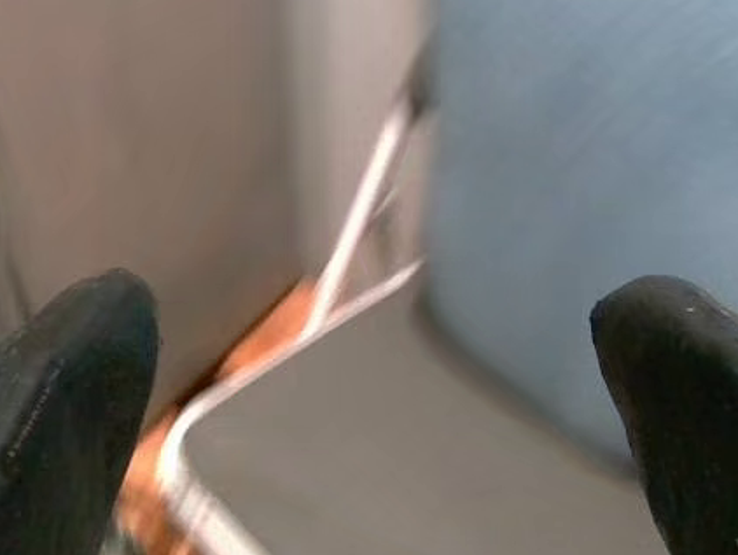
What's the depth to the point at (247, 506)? About 52.3 centimeters from the camera.
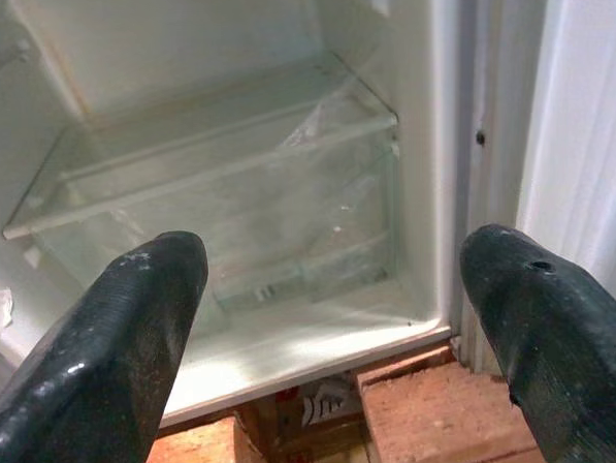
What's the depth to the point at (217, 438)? About 46.6 centimeters from the camera.
